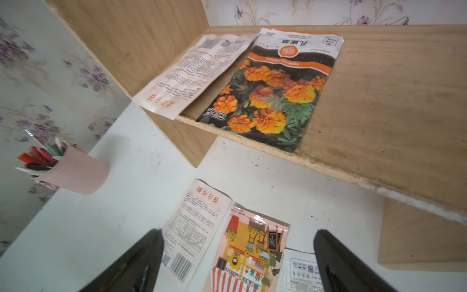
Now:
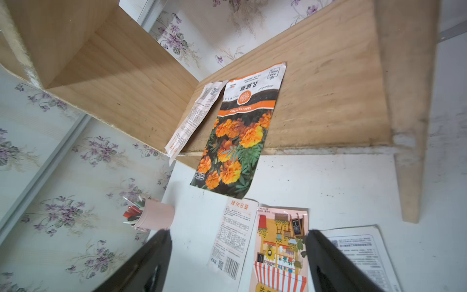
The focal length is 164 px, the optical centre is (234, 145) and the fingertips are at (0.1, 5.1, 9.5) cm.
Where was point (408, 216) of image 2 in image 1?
[385, 261]
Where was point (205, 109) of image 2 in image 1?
[218, 59]
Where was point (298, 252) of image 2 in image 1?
[269, 269]
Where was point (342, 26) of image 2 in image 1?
[461, 59]
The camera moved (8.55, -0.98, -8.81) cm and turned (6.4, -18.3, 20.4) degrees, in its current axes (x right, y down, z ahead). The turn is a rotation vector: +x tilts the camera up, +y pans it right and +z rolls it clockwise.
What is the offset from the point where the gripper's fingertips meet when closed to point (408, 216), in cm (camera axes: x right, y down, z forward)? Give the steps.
Match in image 1: (385, 261)
Lens distortion: small
Corrected for the turn = (385, 261) rotated by (-6.4, 18.3, -20.4) degrees = (633, 255)
Shift in x = 633 - 408 = 225 px
Pixels from centre = 633 - 234 = 399 px
Depth = (focal length · move right - pixels from centre · move ahead) / shift = (164 · 8.55 - 399 · (-8.81)) / 225 = (1402.2 - (-3515.19)) / 225 = 4917.39 / 225 = 21.9 cm
Right of the camera ≈ 23.2 cm
Down from the camera ≈ 9.0 cm
From the fingertips = (right, down, depth) - fingertips = (23.2, 9.0, 21.9) - (0.1, 5.1, 9.5) = (23.1, 3.9, 12.4) cm
Would the fingertips close on that exact spot? no
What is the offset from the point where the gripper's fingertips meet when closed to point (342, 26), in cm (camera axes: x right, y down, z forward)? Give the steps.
Match in image 1: (461, 59)
Lens distortion: small
Corrected for the turn = (461, 59) rotated by (-6.4, 18.3, -20.4) degrees = (594, -98)
Shift in x = 594 - 342 = 252 px
Pixels from centre = 594 - 234 = 360 px
Depth = (focal length · move right - pixels from centre · move ahead) / shift = (164 · 8.55 - 360 · (-8.81)) / 252 = (1402.2 - (-3171.6)) / 252 = 4573.8 / 252 = 18.2 cm
Right of the camera ≈ 12.0 cm
Down from the camera ≈ -12.4 cm
From the fingertips = (right, down, depth) - fingertips = (12.0, -12.4, 18.2) - (0.1, 5.1, 9.5) = (11.9, -17.5, 8.7) cm
Would the fingertips close on that exact spot? no
